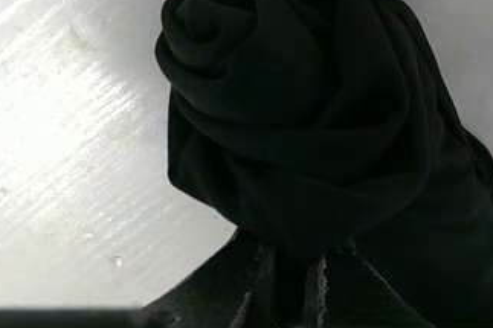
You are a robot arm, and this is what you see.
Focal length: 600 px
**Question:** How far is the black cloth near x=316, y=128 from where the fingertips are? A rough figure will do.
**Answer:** 0.04 m

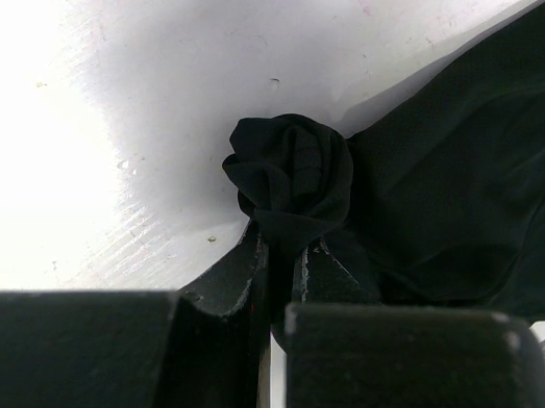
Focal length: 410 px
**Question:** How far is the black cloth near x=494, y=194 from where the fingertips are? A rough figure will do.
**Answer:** 0.10 m

